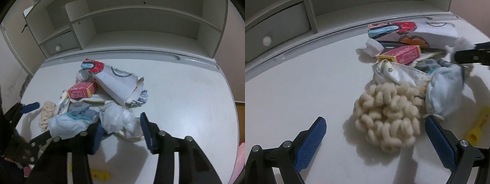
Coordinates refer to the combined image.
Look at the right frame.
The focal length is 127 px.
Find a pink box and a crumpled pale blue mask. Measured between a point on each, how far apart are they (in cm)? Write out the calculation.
Pink box: at (400, 54), depth ≈ 15.7 cm
Crumpled pale blue mask: at (444, 90), depth ≈ 11.3 cm
Difference across the image ≈ 5.7 cm
Depth difference = 15.7 - 11.3 = 4.4 cm
Straight-line distance = √(difference across the image² + depth difference²) = √(5.7² + 4.4²) = 7.2 cm
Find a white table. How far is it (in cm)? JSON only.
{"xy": [277, 97], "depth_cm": 15.7}
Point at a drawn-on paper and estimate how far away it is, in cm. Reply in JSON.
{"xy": [412, 33], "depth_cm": 17.7}
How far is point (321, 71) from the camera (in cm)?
18.8
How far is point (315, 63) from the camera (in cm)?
20.2
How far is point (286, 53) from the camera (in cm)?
22.8
